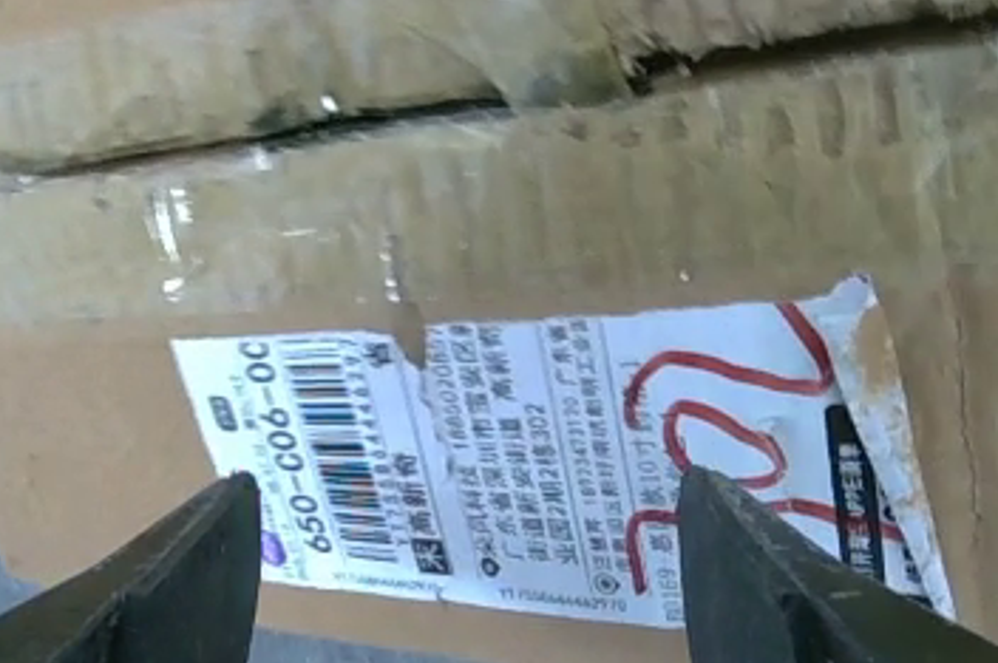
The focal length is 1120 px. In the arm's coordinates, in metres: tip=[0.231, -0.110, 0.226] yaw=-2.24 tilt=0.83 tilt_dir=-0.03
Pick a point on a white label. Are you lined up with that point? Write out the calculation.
White label: at (500, 471)
Where the gripper would land if it went straight down: (550, 450)
Gap right in the image ≈ -0.009 m
Gap up in the image ≈ -0.005 m
Image right, in the arm's axes = (cos(yaw), sin(yaw)) = (cos(-2.24), sin(-2.24)) = (-0.620, -0.784)
Image up, in the arm's axes = (-sin(yaw), cos(yaw)) = (0.784, -0.620)
Move = gap right · image right + gap up · image up = -0.009 · (-0.620, -0.784) + (-0.005) · (0.784, -0.620) = (0.002, 0.010) m
Goal = tip + move = (0.231, -0.110) + (0.002, 0.010) = (0.233, -0.100) m
Length of the move = √(0.002² + 0.010²) = 0.010 m
Lined up (within 0.02 m)? 0.010 < 0.02, so yes
